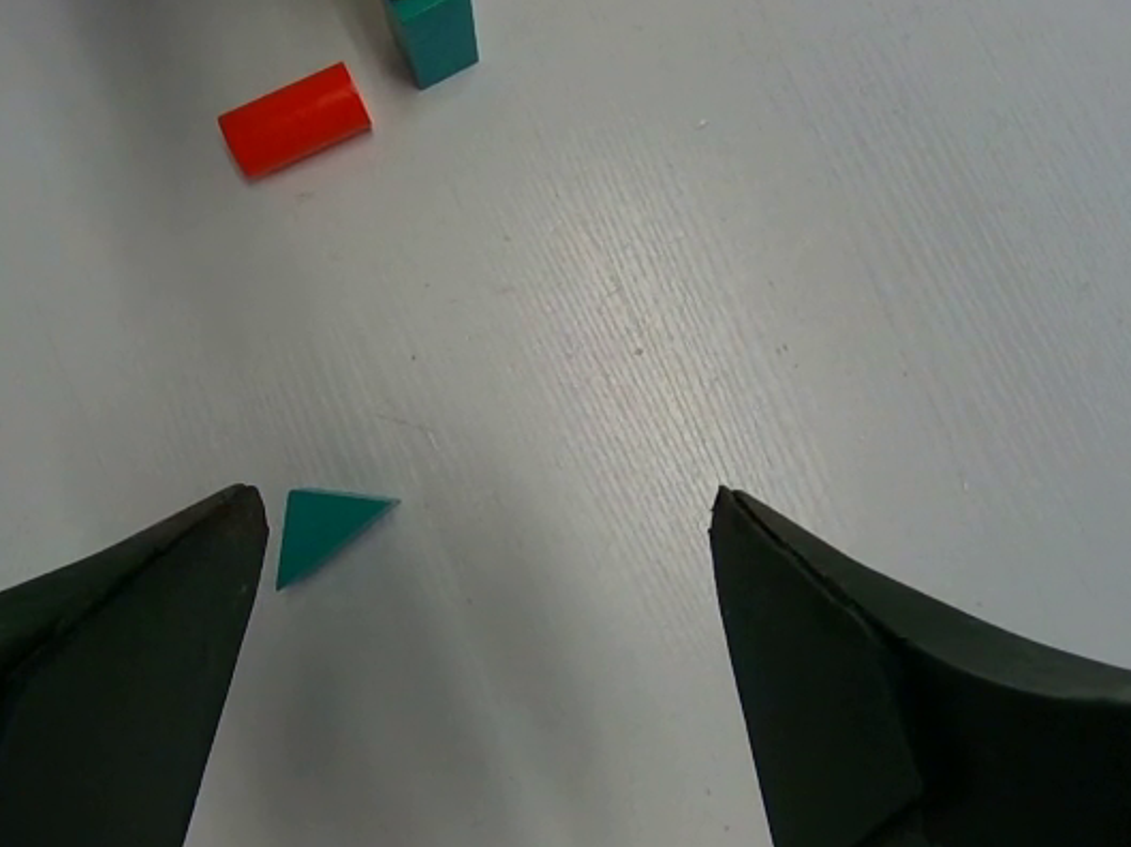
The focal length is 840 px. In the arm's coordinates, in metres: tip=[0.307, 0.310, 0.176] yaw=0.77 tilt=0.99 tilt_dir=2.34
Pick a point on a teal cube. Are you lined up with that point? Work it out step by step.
Teal cube: pixel (428, 18)
Spot straight below the gripper: (503, 505)
Error right in the image ≈ -0.025 m
Error up in the image ≈ 0.159 m
Image right, in the arm's axes = (cos(yaw), sin(yaw)) = (cos(0.77), sin(0.77)) = (0.718, 0.696)
Image up, in the arm's axes = (-sin(yaw), cos(yaw)) = (-0.696, 0.718)
Move = error right × image right + error up × image up = -0.025 × (0.718, 0.696) + 0.159 × (-0.696, 0.718) = (-0.129, 0.097) m
New position = tip + move = (0.307, 0.310) + (-0.129, 0.097) = (0.178, 0.407) m
Length of the move = √((-0.129)² + 0.097²) = 0.161 m
Lined up (within 0.02 m)? 0.161 ≥ 0.02, so no
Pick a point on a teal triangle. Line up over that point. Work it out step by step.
Teal triangle: pixel (323, 520)
Spot straight below the gripper: (503, 505)
Error right in the image ≈ -0.061 m
Error up in the image ≈ -0.006 m
Image right, in the arm's axes = (cos(yaw), sin(yaw)) = (cos(0.77), sin(0.77)) = (0.718, 0.696)
Image up, in the arm's axes = (-sin(yaw), cos(yaw)) = (-0.696, 0.718)
Move = error right × image right + error up × image up = -0.061 × (0.718, 0.696) + (-0.006) × (-0.696, 0.718) = (-0.040, -0.047) m
New position = tip + move = (0.307, 0.310) + (-0.040, -0.047) = (0.267, 0.263) m
Length of the move = √((-0.040)² + (-0.047)²) = 0.062 m
Lined up before the move (within 0.02 m)? 0.062 ≥ 0.02, so no
